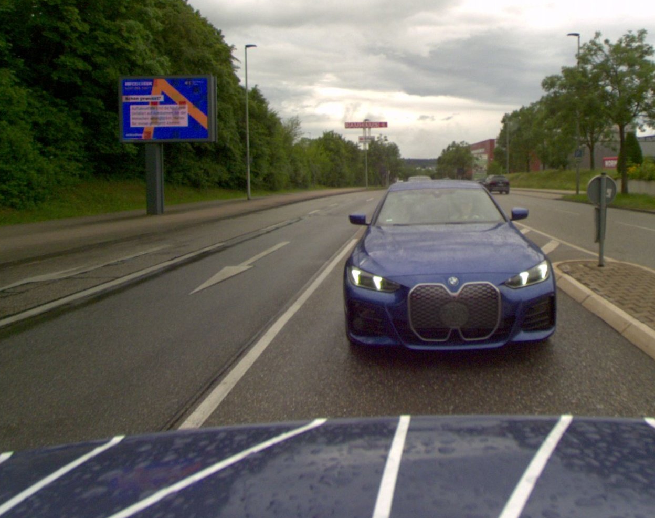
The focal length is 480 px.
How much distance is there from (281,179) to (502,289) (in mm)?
48217

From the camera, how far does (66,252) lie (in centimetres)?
1225

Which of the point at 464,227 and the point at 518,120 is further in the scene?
the point at 518,120

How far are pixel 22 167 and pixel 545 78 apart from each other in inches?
950

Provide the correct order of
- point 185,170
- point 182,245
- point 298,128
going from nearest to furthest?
point 182,245
point 185,170
point 298,128

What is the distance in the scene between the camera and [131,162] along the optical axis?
28.9 metres

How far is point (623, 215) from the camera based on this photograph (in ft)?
56.0

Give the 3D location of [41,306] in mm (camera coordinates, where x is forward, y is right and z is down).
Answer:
(7746, -3913, 573)

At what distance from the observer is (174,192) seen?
3284 centimetres

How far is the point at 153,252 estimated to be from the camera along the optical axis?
12.5 m

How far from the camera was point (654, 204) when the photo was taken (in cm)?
1831

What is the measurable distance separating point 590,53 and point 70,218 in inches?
969

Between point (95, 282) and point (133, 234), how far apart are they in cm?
660

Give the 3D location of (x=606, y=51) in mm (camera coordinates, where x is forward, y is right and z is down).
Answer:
(22355, 15177, -11030)

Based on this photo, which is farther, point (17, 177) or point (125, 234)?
point (17, 177)

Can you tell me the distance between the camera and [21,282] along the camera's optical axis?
9.59 metres

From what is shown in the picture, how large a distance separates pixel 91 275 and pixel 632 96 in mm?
21781

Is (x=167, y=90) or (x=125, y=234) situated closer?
(x=125, y=234)

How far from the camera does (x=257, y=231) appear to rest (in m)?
16.0

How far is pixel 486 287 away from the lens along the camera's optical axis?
12.1 feet

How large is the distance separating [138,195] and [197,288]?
2235 centimetres

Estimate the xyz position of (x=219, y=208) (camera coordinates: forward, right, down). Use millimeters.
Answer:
(25980, -5297, -2778)

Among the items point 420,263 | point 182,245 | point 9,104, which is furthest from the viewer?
point 9,104
